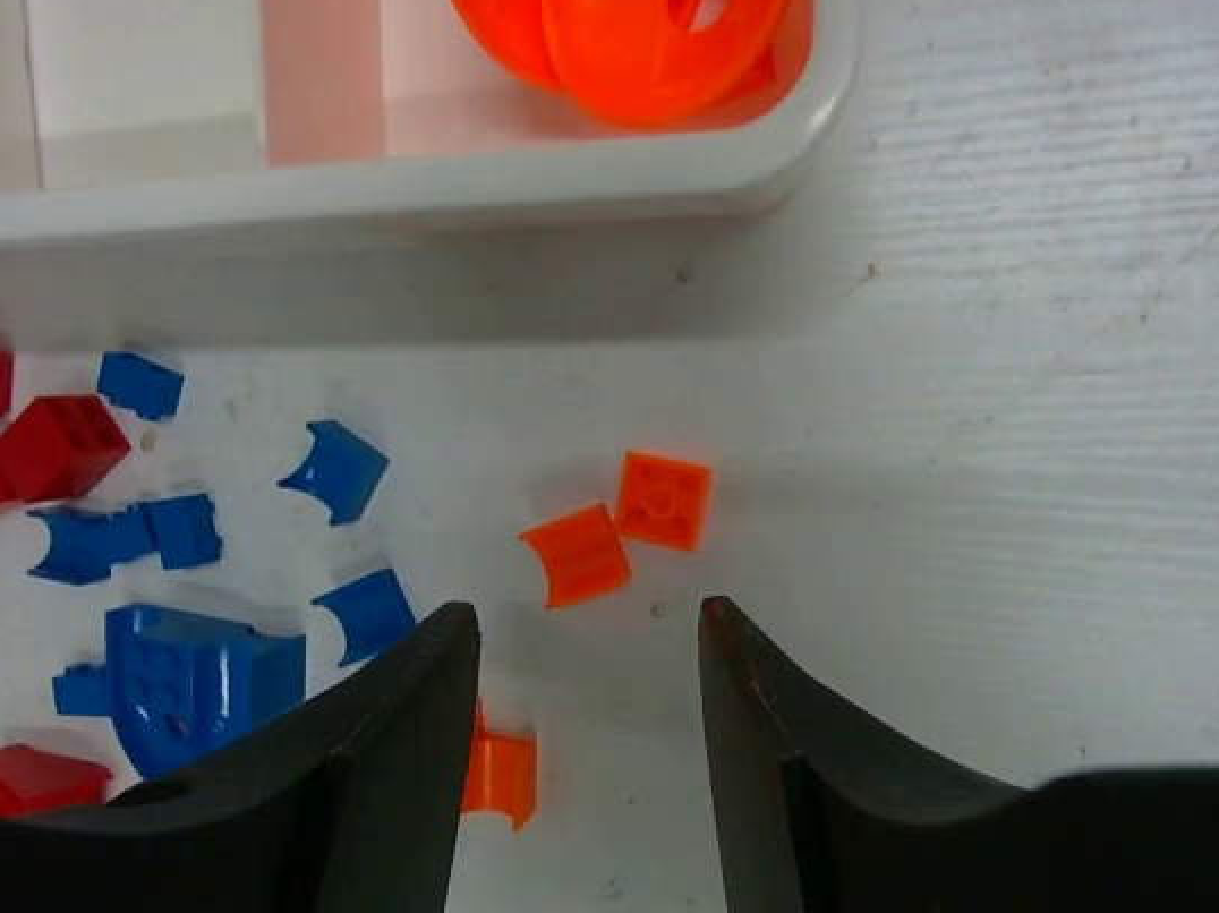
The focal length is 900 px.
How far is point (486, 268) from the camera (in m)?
0.174
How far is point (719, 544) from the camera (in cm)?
16.8
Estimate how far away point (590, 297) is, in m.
0.169
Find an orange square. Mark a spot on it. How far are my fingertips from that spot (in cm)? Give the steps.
Where the fingertips would meet: at (587, 618), depth ≈ 14.9 cm
Orange square: at (667, 490), depth ≈ 16.6 cm
Ahead = object depth - fingertip depth = 16.6 - 14.9 = 1.7 cm
Right of the fingertips ≈ 1.4 cm
Down from the fingertips ≈ -2.1 cm
Distance = √(ahead² + right² + down²) = √(1.7² + 1.4² + (-2.1)²) = 3.0 cm
